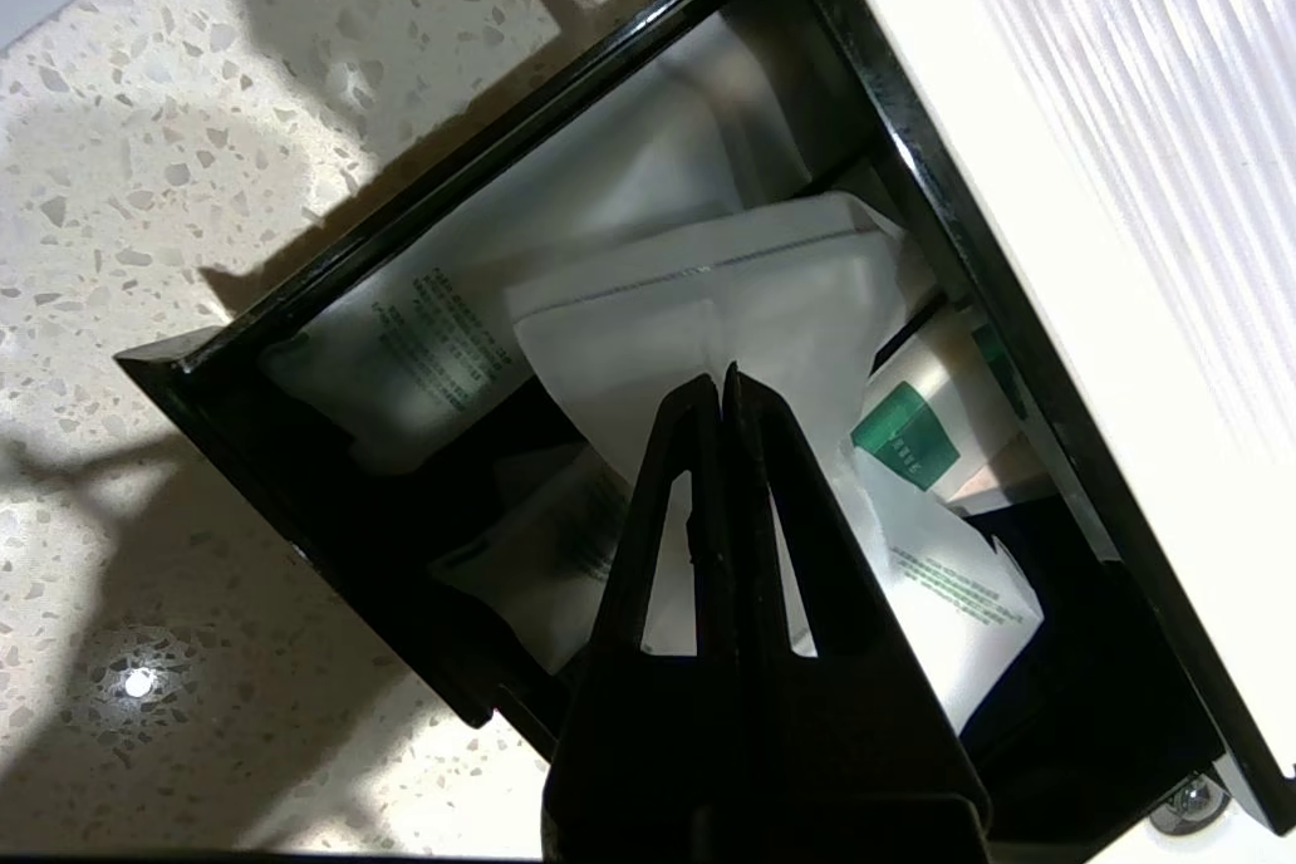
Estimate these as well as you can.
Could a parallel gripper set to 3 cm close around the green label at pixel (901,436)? yep
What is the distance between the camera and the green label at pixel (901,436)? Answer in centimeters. 17.1
